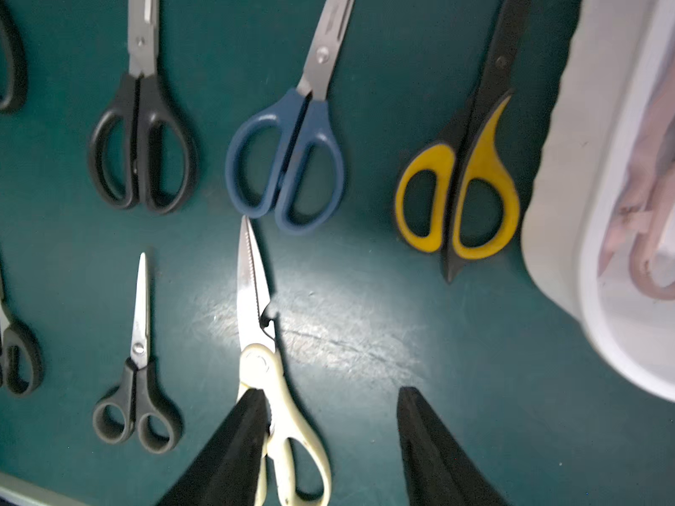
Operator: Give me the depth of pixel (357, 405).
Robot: 19.2 centimetres.
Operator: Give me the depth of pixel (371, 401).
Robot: 19.1 centimetres.
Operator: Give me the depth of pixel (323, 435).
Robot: 19.7 centimetres.
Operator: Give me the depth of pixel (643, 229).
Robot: 13.9 centimetres.
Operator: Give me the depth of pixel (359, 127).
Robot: 16.1 centimetres.
